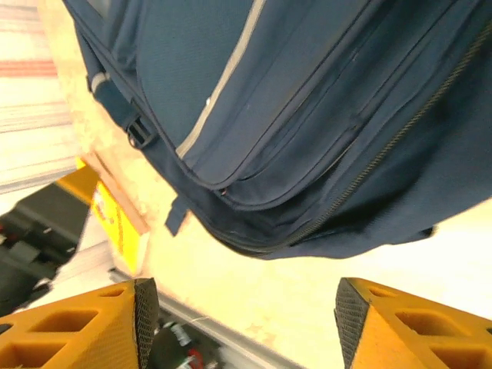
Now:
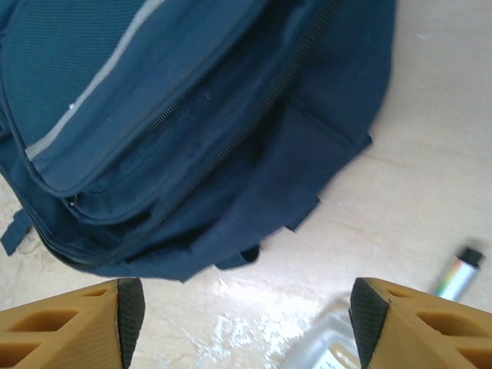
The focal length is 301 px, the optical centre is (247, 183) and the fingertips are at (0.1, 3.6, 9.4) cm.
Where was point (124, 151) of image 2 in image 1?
[271, 138]
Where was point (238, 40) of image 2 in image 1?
out of view
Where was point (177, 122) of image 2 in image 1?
[319, 93]
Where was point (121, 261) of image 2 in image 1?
[285, 246]
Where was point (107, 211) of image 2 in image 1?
[258, 196]
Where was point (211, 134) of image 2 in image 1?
[371, 102]
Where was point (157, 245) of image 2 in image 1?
[321, 228]
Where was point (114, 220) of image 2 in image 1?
[268, 205]
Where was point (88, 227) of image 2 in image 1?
[242, 212]
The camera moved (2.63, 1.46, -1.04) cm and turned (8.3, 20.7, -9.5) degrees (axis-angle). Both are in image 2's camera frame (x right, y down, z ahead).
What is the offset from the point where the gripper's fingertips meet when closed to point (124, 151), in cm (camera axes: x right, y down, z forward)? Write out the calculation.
In image 1: (271, 138)
Lens distortion: small
Corrected for the turn = (271, 138) rotated by (-8.3, -20.7, 9.5) degrees = (164, 177)
Parallax in x = 164 - 124 = 40 px
Pixels from centre = 164 - 247 = -83 px
Depth = (focal length * move right - pixels from centre * move ahead) / parallax = (301 * 2.63 - (-83) * (-1.04)) / 40 = (791.63 - 86.32) / 40 = 705.31 / 40 = 17.6 cm
Right of the camera = (x - centre x) * depth / focal length = (124 - 247) * 17.6 / 301 = -7.2 cm
Down from the camera = (y - centre y) * depth / focal length = (151 - 183) * 17.6 / 301 = -1.9 cm
Offset = (right, down, depth) - fingertips = (-7.2, -1.9, 17.6) - (0.1, 3.6, 9.4) = (-7.3, -5.5, 8.2) cm
Between the fingers? no
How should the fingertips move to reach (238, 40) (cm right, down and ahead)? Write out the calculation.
In image 1: out of view, so can't triangulate
Depth by eye ≈ 14.1 cm
Right of the camera = (x - centre x) * depth / focal length = (238 - 247) * 14.1 / 301 = -0.4 cm
Down from the camera = (y - centre y) * depth / focal length = (40 - 183) * 14.1 / 301 = -6.7 cm
Offset = (right, down, depth) - fingertips = (-0.4, -6.7, 14.1) - (0.1, 3.6, 9.4) = (-0.5, -10.3, 4.7) cm
Between the fingers? no
